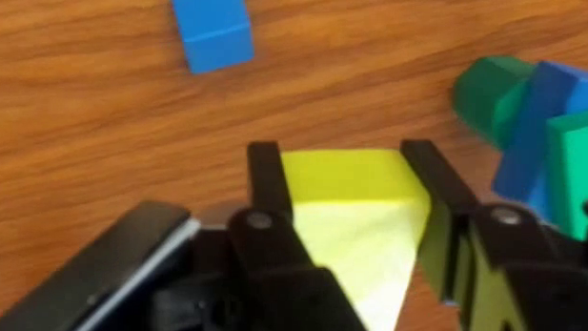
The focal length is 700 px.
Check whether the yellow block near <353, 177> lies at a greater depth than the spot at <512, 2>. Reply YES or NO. NO
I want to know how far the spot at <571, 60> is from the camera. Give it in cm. about 35.4 cm
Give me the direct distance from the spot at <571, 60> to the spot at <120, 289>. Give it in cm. about 30.5 cm
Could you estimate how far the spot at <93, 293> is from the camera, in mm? about 103 mm
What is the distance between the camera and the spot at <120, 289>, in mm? about 104 mm
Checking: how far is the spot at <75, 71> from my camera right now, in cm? about 31.3 cm
